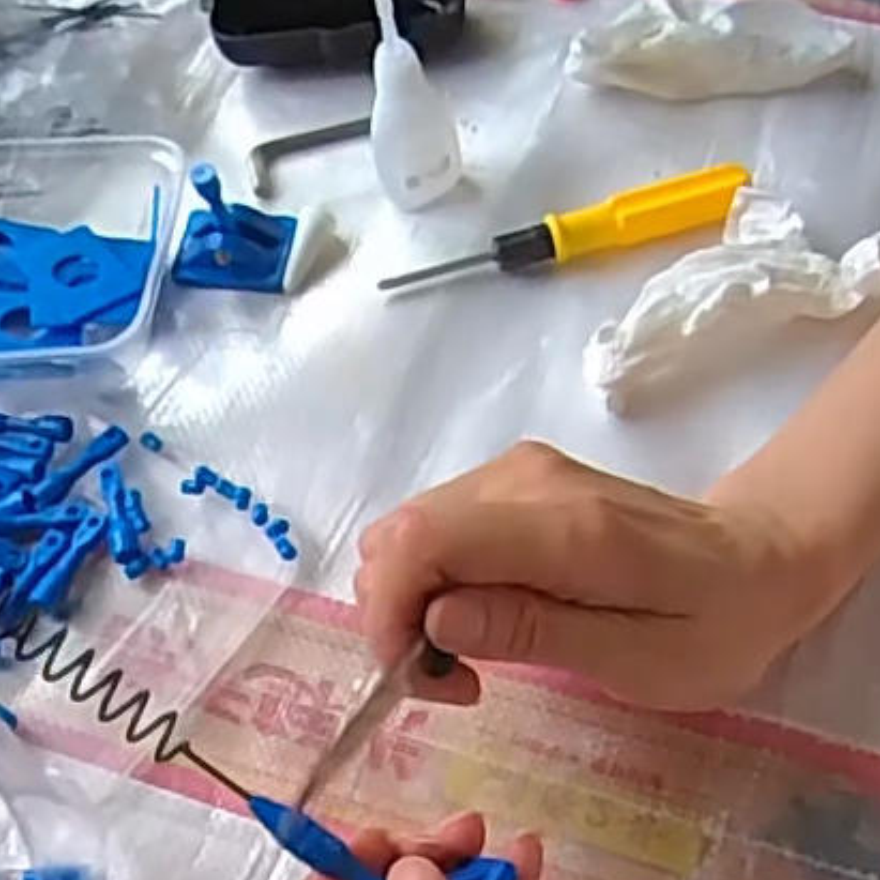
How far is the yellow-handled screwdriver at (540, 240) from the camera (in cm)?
45.7
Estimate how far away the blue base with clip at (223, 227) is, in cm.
45.4
